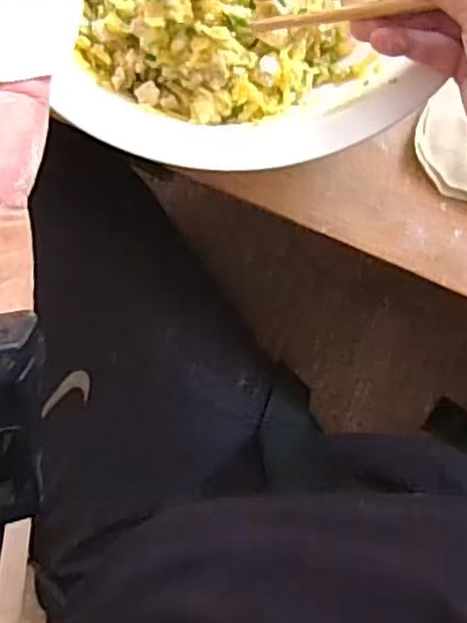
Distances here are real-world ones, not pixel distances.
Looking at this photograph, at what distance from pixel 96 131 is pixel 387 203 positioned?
18.4 centimetres

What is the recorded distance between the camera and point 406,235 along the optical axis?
17.00 inches

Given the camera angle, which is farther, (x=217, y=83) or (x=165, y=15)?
(x=217, y=83)

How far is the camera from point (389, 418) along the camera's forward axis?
916mm

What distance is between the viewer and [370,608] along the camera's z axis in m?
0.231

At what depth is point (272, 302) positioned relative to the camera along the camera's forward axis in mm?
916

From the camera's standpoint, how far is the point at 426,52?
1.035 ft

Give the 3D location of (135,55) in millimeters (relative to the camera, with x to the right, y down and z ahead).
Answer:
(-52, -133, 359)

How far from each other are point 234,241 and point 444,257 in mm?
484

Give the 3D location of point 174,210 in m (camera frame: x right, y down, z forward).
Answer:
(-0.071, -0.124, 0.864)

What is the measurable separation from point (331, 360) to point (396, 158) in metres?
0.519

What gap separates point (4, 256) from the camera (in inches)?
11.02

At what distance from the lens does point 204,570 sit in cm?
26.2

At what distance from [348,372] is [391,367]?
2.05 inches

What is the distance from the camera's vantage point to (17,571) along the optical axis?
33.7 centimetres

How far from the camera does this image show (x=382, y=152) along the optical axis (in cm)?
42.7

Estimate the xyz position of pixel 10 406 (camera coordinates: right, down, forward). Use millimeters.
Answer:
(-70, 28, 245)

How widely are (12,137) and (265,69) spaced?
147mm

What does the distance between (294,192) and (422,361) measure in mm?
528
